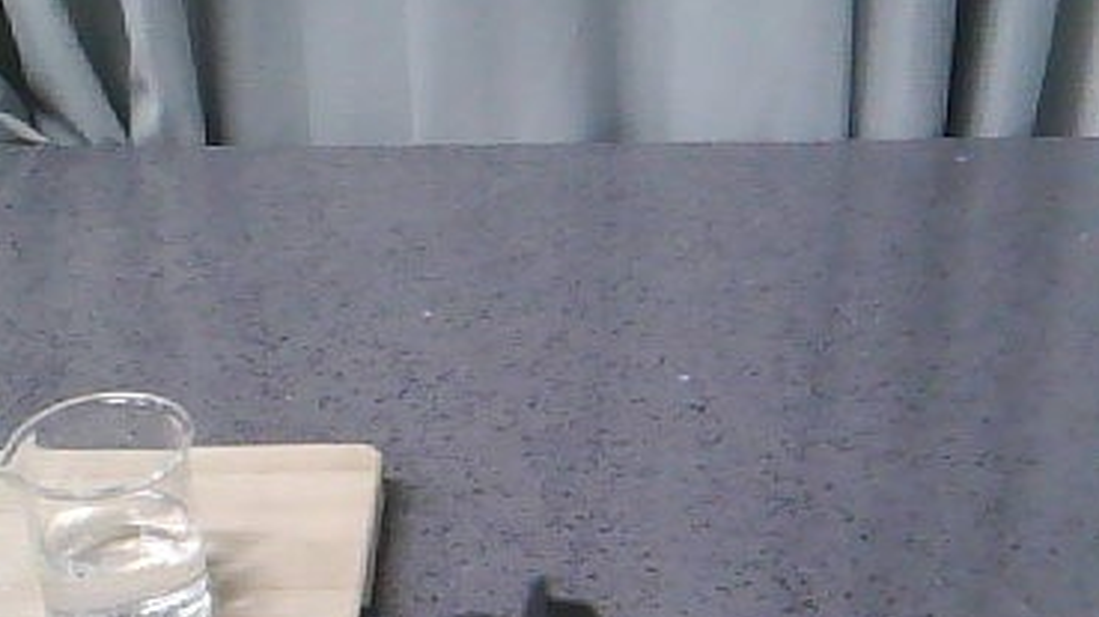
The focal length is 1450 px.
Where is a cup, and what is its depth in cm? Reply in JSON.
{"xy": [93, 469], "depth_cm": 41.0}
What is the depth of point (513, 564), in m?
0.475
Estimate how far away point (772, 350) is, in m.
0.595
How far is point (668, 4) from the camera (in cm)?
76.4
